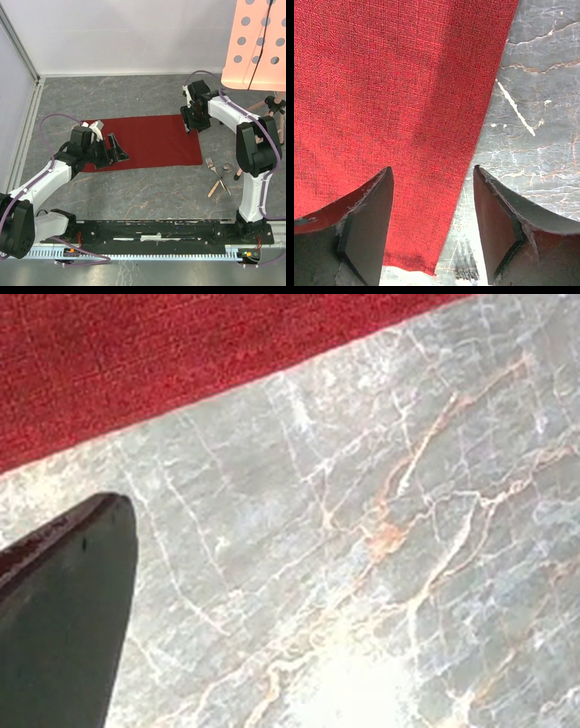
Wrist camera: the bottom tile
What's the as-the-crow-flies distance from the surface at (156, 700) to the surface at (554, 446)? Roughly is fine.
6 in.
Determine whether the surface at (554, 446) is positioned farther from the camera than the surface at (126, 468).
Yes.
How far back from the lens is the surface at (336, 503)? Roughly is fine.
10 in.
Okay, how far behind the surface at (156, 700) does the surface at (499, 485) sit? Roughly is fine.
2 in.
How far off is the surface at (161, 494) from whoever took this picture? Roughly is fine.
9 in.
